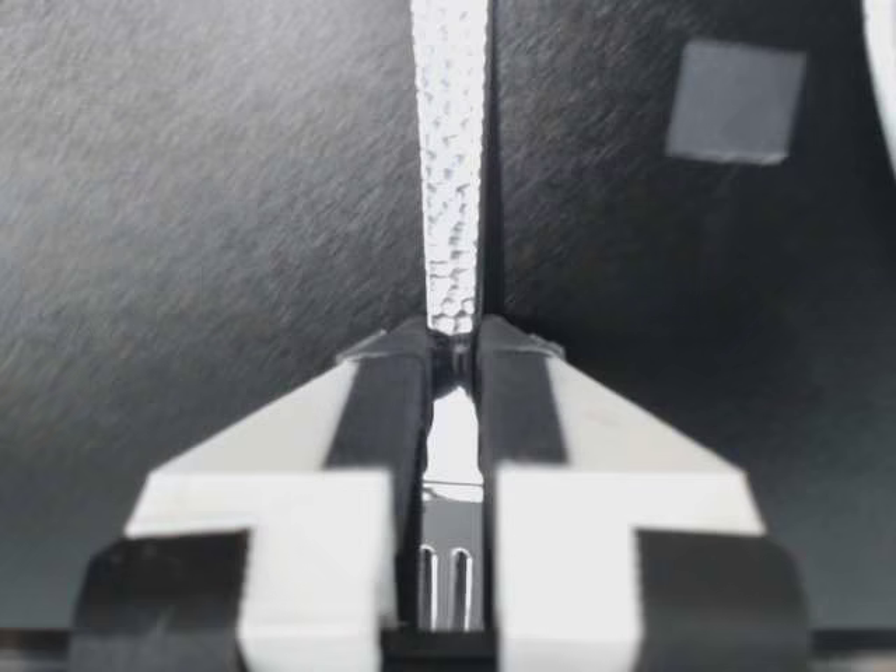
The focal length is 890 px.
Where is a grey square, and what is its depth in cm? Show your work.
Pixel: (735, 102)
Edges: (675, 95), (795, 112)
Size in pixels = √((795 - 675)² + (112 - 95)²) = 121 px
Real size ≈ 1.7 cm
Distance from the camera = focal length × real size / size in pixels = 890 × 1.7 / 121 = 12.5 cm
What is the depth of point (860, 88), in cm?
12.6
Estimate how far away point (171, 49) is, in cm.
13.4
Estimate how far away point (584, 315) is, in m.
0.142
